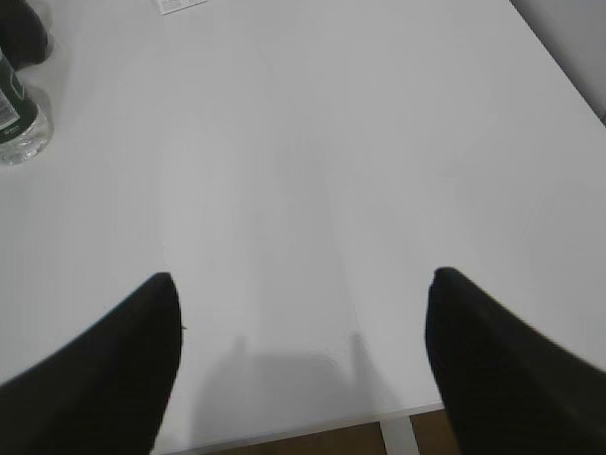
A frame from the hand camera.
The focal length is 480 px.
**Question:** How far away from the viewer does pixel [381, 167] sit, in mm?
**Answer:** 347 mm

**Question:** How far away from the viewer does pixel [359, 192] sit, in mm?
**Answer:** 337 mm

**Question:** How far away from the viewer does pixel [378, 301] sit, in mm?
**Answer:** 295 mm

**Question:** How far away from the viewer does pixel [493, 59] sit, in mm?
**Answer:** 396 mm

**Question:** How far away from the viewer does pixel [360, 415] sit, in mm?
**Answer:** 263 mm

